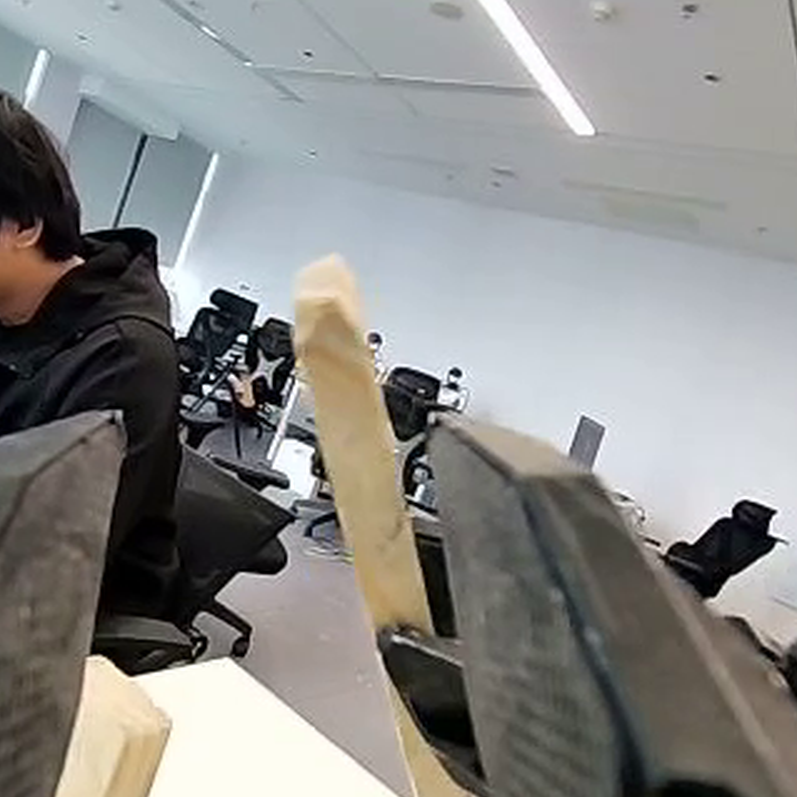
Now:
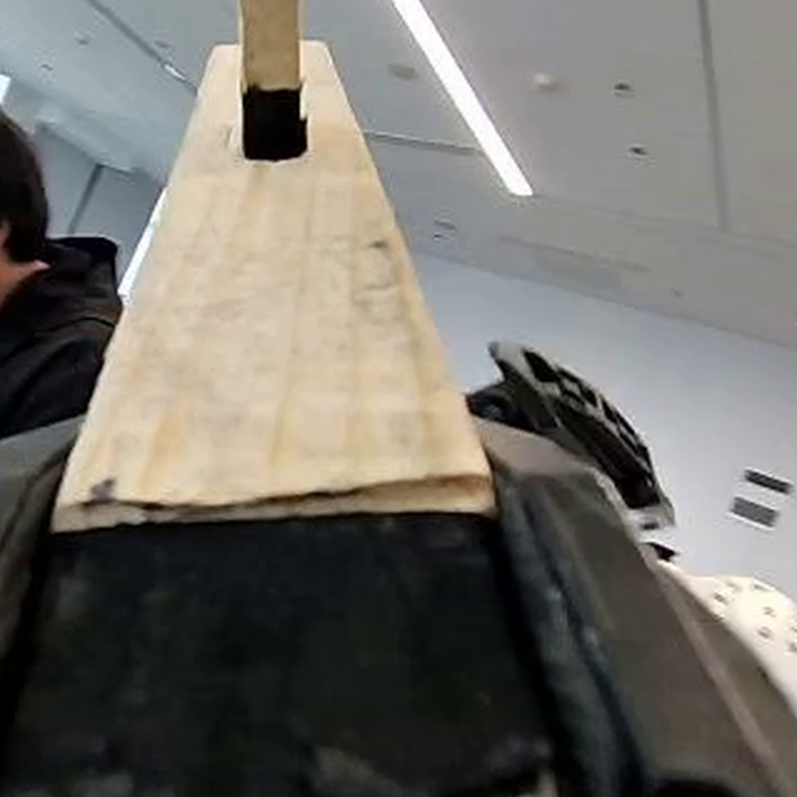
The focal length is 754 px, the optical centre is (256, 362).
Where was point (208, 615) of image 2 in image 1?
moved
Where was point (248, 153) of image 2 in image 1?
moved
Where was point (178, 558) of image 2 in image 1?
moved
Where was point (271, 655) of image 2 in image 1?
moved
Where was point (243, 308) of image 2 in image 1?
moved
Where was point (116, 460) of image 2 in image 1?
moved
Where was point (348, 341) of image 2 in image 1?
out of view
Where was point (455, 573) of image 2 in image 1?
on the gripper
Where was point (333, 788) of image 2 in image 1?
moved
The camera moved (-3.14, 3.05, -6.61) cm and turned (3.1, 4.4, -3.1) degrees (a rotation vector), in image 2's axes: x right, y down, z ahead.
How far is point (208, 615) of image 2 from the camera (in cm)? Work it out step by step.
Same point in image 1: it moved, so can't triangulate
Depth by eye ≈ 6.3 cm
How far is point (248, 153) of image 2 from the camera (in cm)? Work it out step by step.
Same point in image 1: it moved, so can't triangulate
Depth by eye ≈ 11.1 cm
